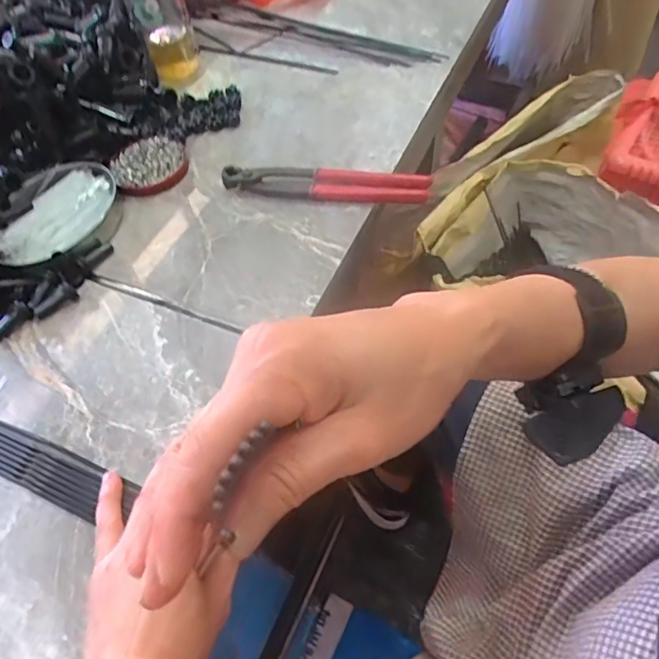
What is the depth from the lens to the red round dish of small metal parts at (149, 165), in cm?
55.7
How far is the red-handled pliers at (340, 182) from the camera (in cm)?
52.0
